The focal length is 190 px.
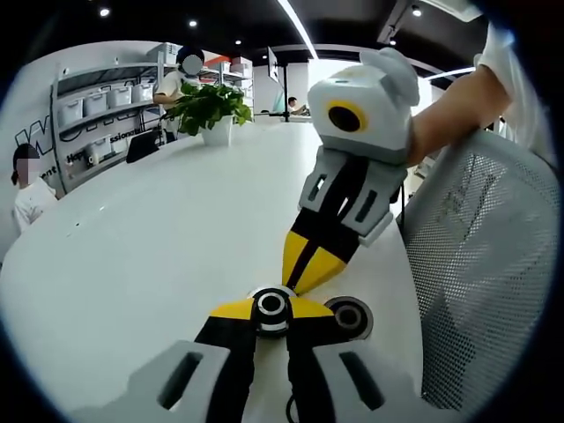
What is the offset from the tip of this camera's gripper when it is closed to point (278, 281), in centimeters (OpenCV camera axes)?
(-0.3, 0.4, 4.9)

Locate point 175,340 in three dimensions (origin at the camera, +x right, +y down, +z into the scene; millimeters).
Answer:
(-82, 101, 106)

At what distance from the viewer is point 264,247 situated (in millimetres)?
205

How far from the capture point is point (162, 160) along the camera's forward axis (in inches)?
23.85

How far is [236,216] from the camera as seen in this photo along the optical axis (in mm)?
259

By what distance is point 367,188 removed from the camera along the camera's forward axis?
0.126 m

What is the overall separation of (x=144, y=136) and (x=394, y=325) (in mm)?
1114

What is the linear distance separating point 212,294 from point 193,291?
0.066 ft

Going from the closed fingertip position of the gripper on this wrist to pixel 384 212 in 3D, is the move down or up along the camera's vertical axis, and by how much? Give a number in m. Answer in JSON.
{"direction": "up", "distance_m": 0.060}

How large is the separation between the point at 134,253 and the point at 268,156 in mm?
441

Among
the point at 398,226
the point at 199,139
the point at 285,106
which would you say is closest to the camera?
the point at 398,226

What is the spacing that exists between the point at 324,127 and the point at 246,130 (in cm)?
114.1

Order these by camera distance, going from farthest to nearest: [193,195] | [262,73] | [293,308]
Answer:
[262,73] > [193,195] > [293,308]

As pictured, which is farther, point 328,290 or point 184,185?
point 184,185

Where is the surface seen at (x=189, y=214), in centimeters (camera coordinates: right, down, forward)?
(-13.8, 0.0, 26.5)

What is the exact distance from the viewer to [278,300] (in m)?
0.123

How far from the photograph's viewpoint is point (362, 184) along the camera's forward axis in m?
0.130

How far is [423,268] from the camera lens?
0.163 metres

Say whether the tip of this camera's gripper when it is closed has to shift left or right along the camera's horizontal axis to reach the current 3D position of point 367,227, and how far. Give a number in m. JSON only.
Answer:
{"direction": "right", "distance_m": 0.058}

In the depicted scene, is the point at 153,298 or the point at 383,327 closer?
the point at 383,327

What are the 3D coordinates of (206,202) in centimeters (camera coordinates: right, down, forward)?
(-12.2, -2.0, 29.9)

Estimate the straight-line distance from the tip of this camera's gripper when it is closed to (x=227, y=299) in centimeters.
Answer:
5.9

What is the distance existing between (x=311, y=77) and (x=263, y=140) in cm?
525.8

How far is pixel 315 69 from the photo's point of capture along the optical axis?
13.745ft

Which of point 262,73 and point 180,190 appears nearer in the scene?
point 180,190

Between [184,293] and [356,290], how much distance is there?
0.523ft

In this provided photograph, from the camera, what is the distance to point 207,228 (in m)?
0.234
